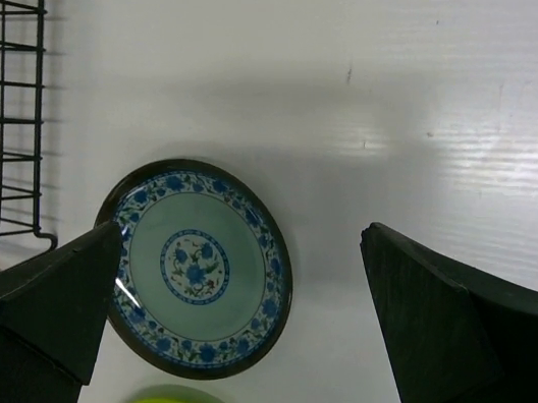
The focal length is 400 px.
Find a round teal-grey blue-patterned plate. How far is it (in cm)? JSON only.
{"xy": [202, 298], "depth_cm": 27.9}
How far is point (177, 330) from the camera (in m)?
0.287
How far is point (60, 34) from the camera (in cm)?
30.5
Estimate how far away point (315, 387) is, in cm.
26.0
